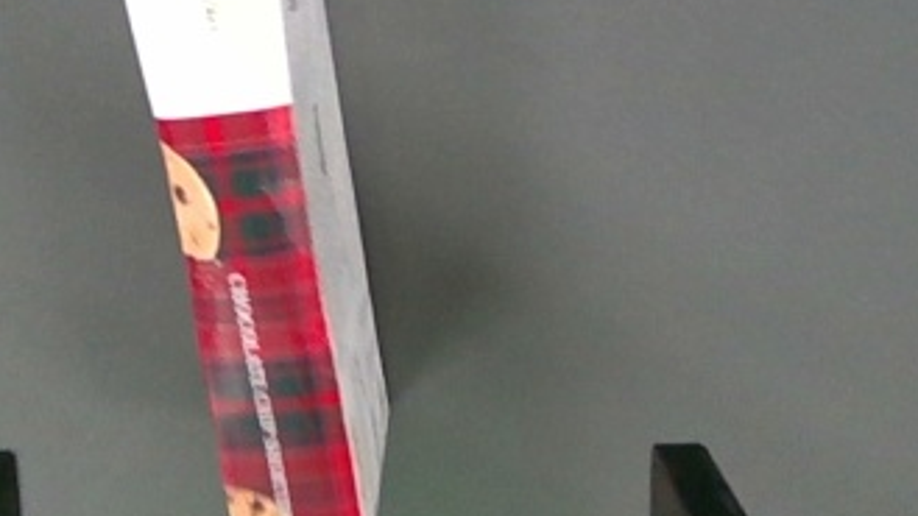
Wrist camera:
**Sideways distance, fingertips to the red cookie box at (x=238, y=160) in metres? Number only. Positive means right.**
-0.032

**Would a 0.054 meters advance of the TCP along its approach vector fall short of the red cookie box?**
Yes

